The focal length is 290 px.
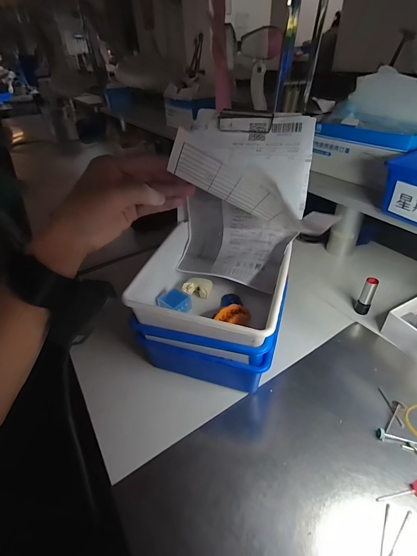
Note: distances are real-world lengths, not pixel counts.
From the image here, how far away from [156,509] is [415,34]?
237.0 centimetres

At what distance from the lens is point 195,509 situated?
261 mm

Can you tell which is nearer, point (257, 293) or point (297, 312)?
point (257, 293)

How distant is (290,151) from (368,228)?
298mm

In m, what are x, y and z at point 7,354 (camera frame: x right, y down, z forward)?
(-0.183, 0.070, 0.264)

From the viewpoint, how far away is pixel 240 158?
34.7 cm

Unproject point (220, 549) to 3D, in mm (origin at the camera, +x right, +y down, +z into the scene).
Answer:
(10, 223, 238)

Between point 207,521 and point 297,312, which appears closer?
point 207,521

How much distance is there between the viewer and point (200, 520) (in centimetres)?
25.4

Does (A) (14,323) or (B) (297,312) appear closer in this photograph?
(A) (14,323)

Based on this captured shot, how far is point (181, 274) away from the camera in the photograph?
0.41 metres

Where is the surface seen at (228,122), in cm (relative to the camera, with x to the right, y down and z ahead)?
(2.4, -18.6, 34.7)

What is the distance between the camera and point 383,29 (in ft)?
5.04

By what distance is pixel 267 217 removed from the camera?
0.896 ft

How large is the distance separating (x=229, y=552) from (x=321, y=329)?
0.29 metres

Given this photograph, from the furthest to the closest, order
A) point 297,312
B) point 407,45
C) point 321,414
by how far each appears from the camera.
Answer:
point 407,45
point 297,312
point 321,414

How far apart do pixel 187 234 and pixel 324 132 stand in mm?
289

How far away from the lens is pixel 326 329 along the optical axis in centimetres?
43.4

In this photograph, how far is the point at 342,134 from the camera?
45.8 cm

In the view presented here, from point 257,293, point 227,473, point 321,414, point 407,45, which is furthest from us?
point 407,45

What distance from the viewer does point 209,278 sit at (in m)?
0.39

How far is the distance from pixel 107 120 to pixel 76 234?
1580 millimetres

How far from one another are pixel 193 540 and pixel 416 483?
0.20 meters
